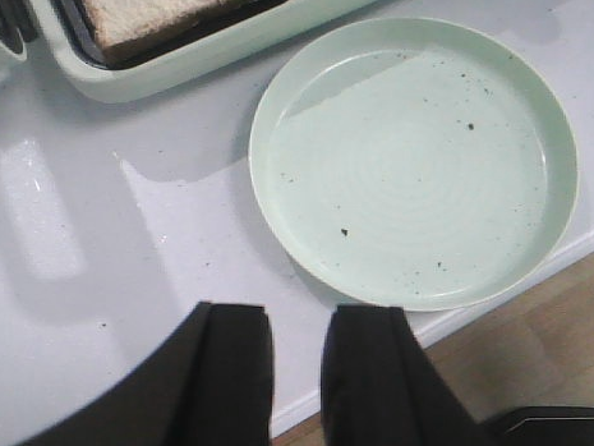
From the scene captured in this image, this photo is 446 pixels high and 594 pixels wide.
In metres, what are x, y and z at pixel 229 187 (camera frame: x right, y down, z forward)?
(-0.040, -0.021, 0.370)

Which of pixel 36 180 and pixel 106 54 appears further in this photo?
pixel 36 180

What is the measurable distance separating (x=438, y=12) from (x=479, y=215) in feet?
0.48

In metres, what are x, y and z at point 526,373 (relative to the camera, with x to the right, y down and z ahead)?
(0.403, 0.264, 1.110)

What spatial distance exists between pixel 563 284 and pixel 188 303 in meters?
1.00

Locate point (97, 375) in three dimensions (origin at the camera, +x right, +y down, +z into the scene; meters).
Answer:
(-0.104, 0.079, 0.333)

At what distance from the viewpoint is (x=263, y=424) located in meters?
0.09

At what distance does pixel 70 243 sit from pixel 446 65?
250mm

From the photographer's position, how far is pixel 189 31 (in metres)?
0.34

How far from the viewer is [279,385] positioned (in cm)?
33.1

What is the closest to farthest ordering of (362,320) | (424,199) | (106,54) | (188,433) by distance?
1. (188,433)
2. (362,320)
3. (106,54)
4. (424,199)

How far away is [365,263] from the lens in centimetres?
34.6

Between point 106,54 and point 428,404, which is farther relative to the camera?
point 106,54

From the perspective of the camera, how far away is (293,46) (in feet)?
1.32

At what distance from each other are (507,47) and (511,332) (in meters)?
0.86

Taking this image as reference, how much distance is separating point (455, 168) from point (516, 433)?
754 mm

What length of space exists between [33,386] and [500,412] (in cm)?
93.0

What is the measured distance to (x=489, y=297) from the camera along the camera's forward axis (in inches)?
12.65

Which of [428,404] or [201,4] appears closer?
[428,404]

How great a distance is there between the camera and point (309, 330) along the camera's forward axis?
0.34 meters

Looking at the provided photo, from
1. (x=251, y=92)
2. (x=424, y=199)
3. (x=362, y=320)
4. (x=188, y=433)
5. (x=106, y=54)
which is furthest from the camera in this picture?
(x=251, y=92)

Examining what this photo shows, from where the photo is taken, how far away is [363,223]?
0.35 meters

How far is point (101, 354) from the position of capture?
337 millimetres
